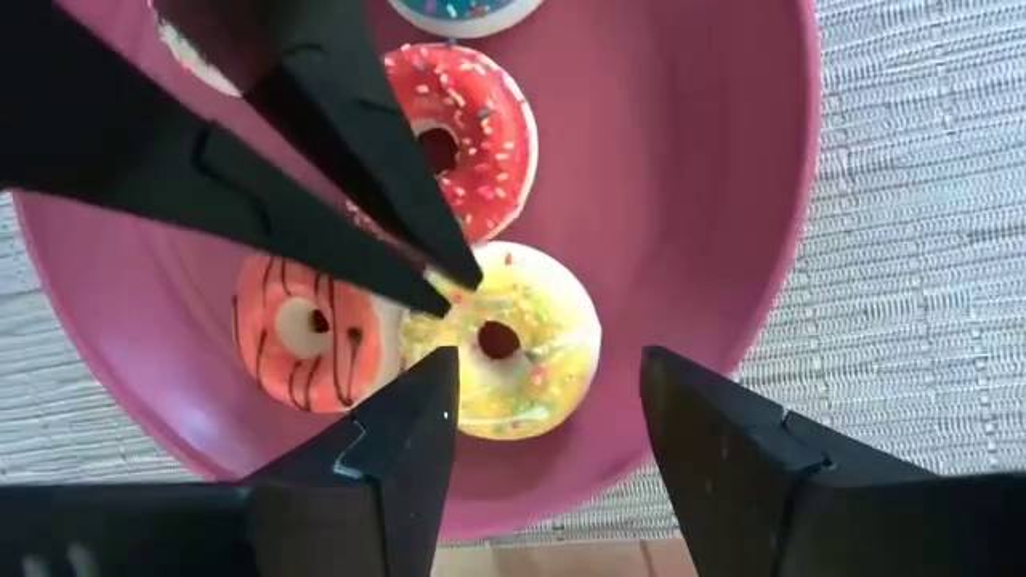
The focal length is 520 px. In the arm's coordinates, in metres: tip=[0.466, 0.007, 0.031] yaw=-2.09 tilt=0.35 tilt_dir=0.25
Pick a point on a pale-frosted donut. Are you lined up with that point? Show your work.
Pale-frosted donut: at (521, 327)
Going straight down, the gripper lands at: (570, 365)
Offset right in the picture ≈ -0.011 m
Offset up in the picture ≈ 0.009 m
Picture right, in the arm's axes = (cos(yaw), sin(yaw)) = (cos(-2.09), sin(-2.09)) = (-0.496, -0.868)
Picture up, in the arm's axes = (-sin(yaw), cos(yaw)) = (0.868, -0.496)
Move = offset right · picture right + offset up · picture up = -0.011 · (-0.496, -0.868) + 0.009 · (0.868, -0.496) = (0.013, 0.005) m
Goal = tip + move = (0.466, 0.007) + (0.013, 0.005) = (0.479, 0.012) m
Distance to move = √(0.013² + 0.005²) = 0.014 m
Lined up (within 0.02 m)? 0.014 < 0.02, so yes
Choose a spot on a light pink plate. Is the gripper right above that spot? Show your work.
Light pink plate: at (670, 82)
Going straight down, the gripper lands at: (570, 365)
Offset right in the picture ≈ 0.021 m
Offset up in the picture ≈ 0.065 m
Picture right, in the arm's axes = (cos(yaw), sin(yaw)) = (cos(-2.09), sin(-2.09)) = (-0.496, -0.868)
Picture up, in the arm's axes = (-sin(yaw), cos(yaw)) = (0.868, -0.496)
Move = offset right · picture right + offset up · picture up = 0.021 · (-0.496, -0.868) + 0.065 · (0.868, -0.496) = (0.046, -0.050) m
Goal = tip + move = (0.466, 0.007) + (0.046, -0.050) = (0.512, -0.043) m
Distance to move = √(0.046² + (-0.050)²) = 0.068 m
Lined up (within 0.02 m)? 0.068 ≥ 0.02, so no
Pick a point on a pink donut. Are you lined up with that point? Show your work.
Pink donut: at (457, 93)
Going straight down, the gripper lands at: (570, 365)
Offset right in the picture ≈ -0.026 m
Offset up in the picture ≈ 0.061 m
Picture right, in the arm's axes = (cos(yaw), sin(yaw)) = (cos(-2.09), sin(-2.09)) = (-0.496, -0.868)
Picture up, in the arm's axes = (-sin(yaw), cos(yaw)) = (0.868, -0.496)
Move = offset right · picture right + offset up · picture up = -0.026 · (-0.496, -0.868) + 0.061 · (0.868, -0.496) = (0.066, -0.008) m
Goal = tip + move = (0.466, 0.007) + (0.066, -0.008) = (0.532, -0.001) m
Distance to move = √(0.066² + (-0.008)²) = 0.066 m
Lined up (within 0.02 m)? 0.066 ≥ 0.02, so no
